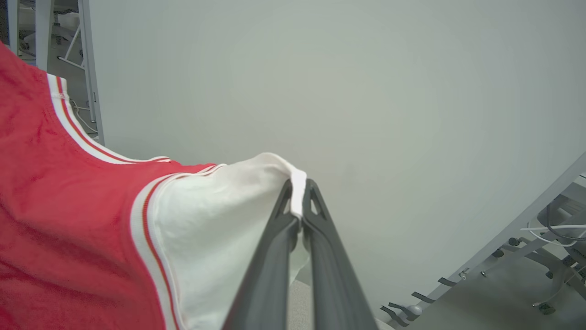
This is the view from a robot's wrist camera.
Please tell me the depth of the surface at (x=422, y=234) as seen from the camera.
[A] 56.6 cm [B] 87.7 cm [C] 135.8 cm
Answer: A
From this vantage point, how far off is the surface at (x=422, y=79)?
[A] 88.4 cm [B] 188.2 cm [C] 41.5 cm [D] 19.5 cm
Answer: C
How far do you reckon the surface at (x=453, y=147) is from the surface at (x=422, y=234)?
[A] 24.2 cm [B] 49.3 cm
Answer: A
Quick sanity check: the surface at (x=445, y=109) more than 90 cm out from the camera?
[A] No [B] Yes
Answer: A
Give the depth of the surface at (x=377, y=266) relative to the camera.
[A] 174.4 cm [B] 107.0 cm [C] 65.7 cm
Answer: C
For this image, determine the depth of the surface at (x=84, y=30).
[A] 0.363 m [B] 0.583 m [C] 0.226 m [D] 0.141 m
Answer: B
